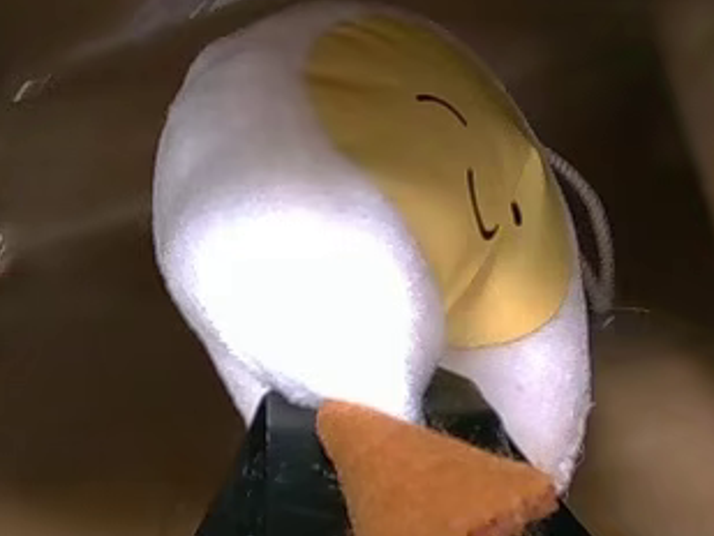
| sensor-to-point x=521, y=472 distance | 6 cm |
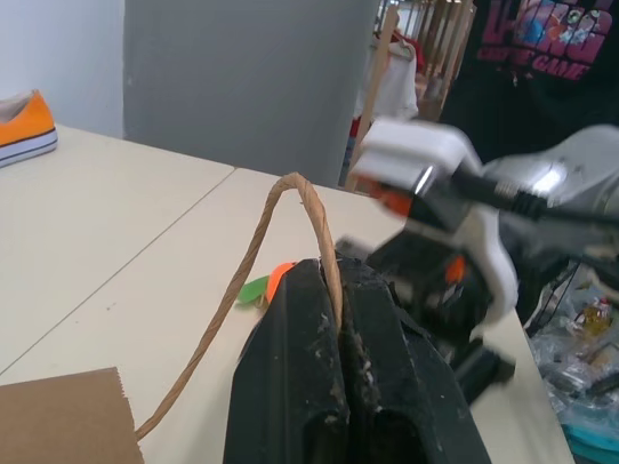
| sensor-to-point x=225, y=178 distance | 63 cm |
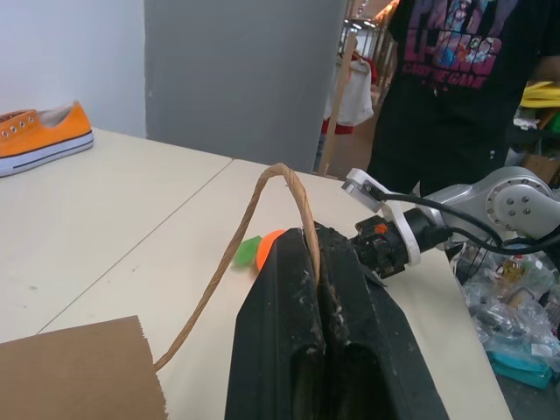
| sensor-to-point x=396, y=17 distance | 85 cm |
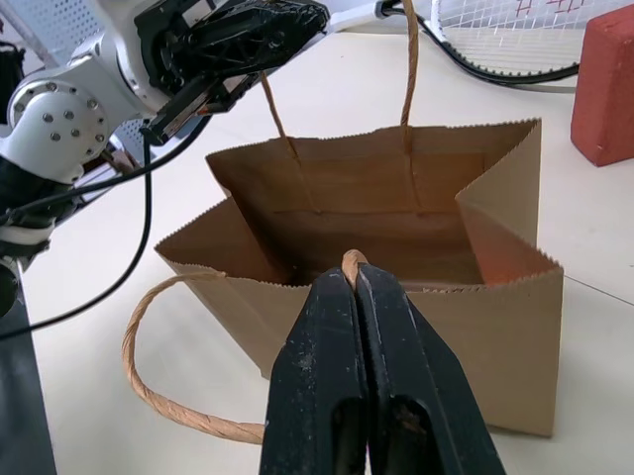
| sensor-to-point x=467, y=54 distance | 52 cm |
